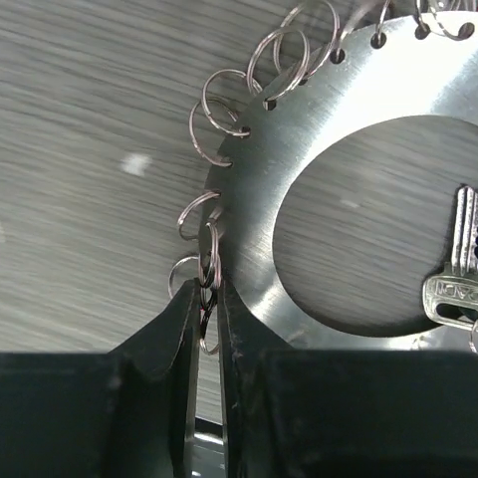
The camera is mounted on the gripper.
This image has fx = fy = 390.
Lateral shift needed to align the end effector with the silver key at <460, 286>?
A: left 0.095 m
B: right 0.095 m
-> B
